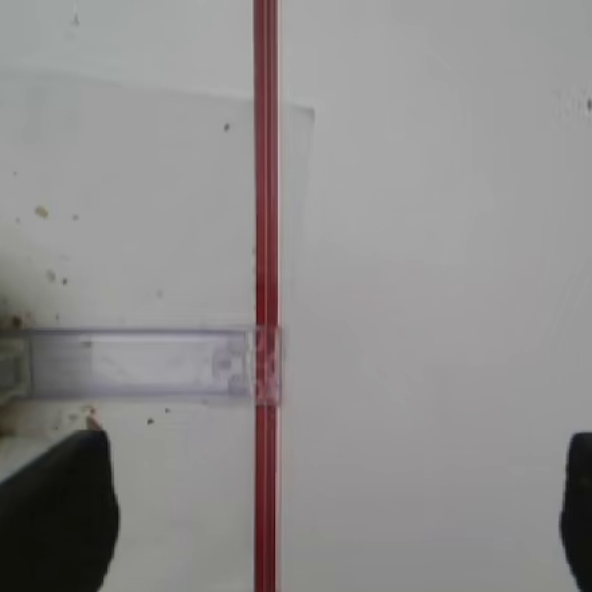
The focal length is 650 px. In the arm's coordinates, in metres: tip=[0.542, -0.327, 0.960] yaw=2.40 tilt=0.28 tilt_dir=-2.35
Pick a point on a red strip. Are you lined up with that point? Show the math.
Red strip: pixel (266, 269)
Going straight down, the gripper lands at: (331, 331)
Error right in the picture ≈ -0.031 m
Error up in the picture ≈ 0.030 m
Picture right, in the arm's axes = (cos(yaw), sin(yaw)) = (cos(2.40), sin(2.40)) = (-0.737, 0.675)
Picture up, in the arm's axes = (-sin(yaw), cos(yaw)) = (-0.675, -0.737)
Move = error right · picture right + error up · picture up = -0.031 · (-0.737, 0.675) + 0.030 · (-0.675, -0.737) = (0.003, -0.043) m
Goal = tip + move = (0.542, -0.327) + (0.003, -0.043) = (0.545, -0.370) m
Distance to move = √(0.003² + (-0.043)²) = 0.043 m
Lined up (within 0.02 m)? 0.043 ≥ 0.02, so no
